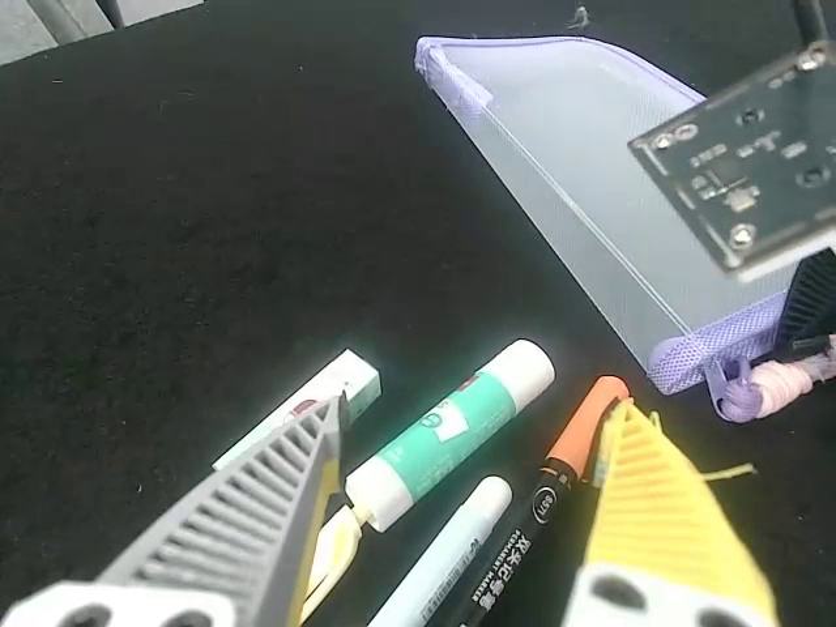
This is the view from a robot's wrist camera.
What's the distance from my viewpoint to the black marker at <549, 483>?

7.5 inches

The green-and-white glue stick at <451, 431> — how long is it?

3.4 inches

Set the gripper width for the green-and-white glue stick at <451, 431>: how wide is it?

0.8 inches

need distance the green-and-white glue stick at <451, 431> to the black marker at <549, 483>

1.4 inches

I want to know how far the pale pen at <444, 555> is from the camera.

7.0 inches

